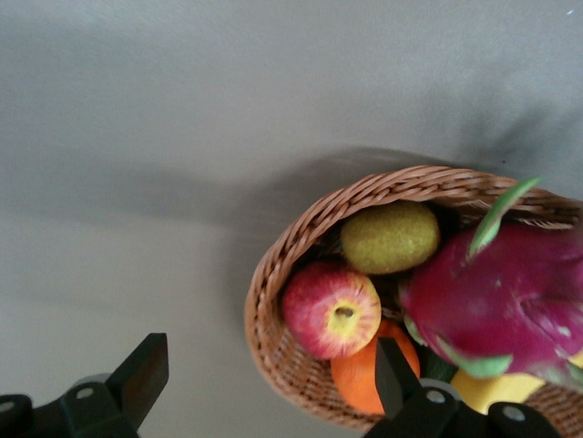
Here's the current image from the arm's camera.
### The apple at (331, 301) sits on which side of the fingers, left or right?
Should be right.

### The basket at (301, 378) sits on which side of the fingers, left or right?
Should be right.

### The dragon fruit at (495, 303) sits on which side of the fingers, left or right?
Should be right.

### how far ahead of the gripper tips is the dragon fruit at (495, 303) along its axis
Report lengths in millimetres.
34 mm along the approach axis.

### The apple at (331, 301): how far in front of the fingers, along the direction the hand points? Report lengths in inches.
The apple at (331, 301): 2.9 in.

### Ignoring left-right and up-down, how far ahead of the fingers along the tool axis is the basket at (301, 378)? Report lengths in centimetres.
The basket at (301, 378) is 12.8 cm ahead.

